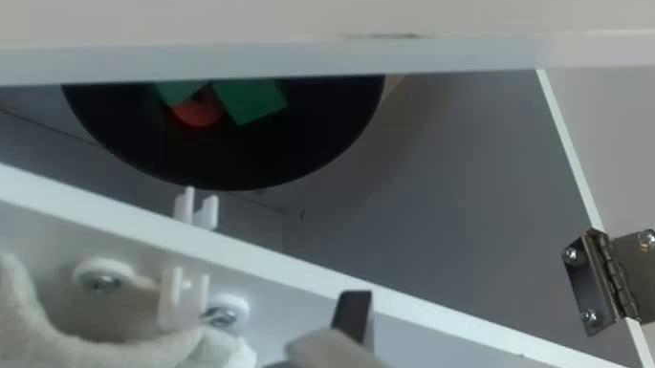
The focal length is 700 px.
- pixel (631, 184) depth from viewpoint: 302mm
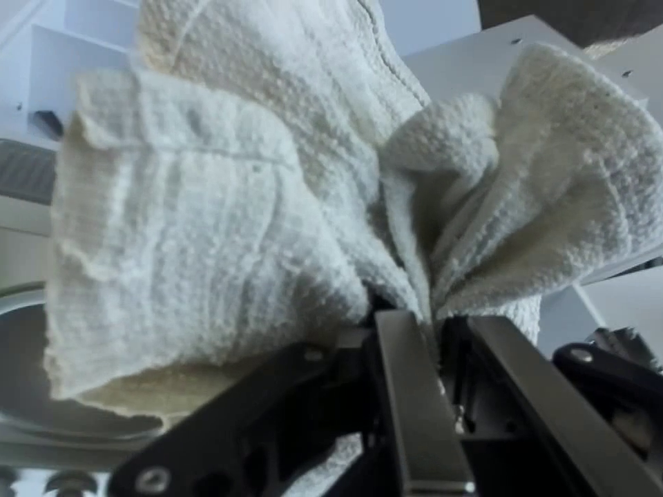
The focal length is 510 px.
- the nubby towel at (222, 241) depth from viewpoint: 115mm
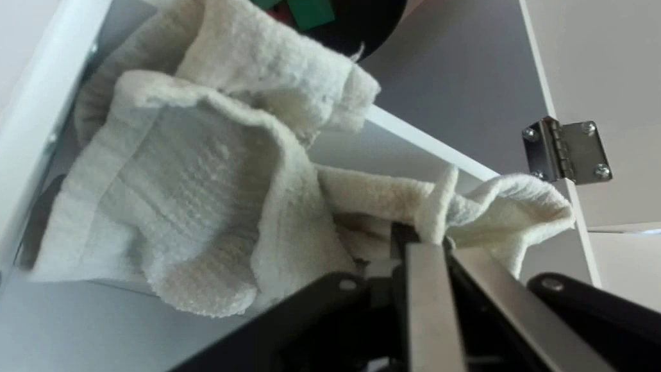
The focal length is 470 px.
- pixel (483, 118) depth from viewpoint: 329mm
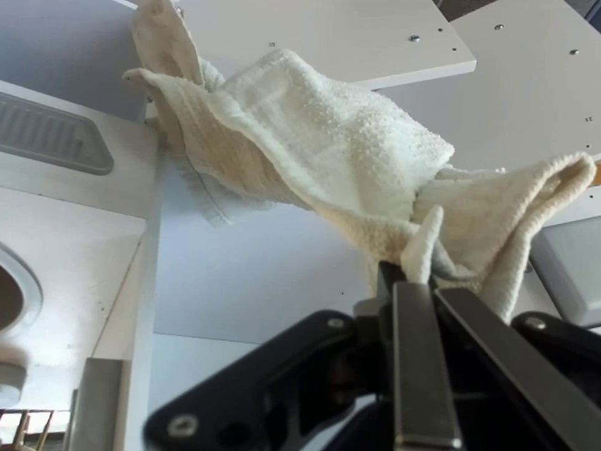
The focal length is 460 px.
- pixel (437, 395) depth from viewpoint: 83mm
